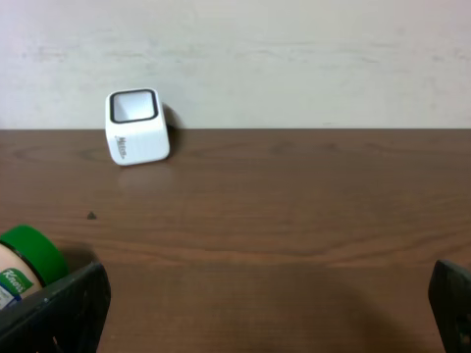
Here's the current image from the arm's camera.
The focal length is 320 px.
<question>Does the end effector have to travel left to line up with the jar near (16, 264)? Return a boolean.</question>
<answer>True</answer>
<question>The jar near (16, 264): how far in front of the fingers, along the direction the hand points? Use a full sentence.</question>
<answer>In the gripper's forward direction, the gap from the tips to the jar near (16, 264) measures 11.9 centimetres.</answer>
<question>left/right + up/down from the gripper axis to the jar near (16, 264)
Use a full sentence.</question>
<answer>The alignment correction needed for the jar near (16, 264) in the gripper frame is 19.2 centimetres left and 9.2 centimetres down.</answer>
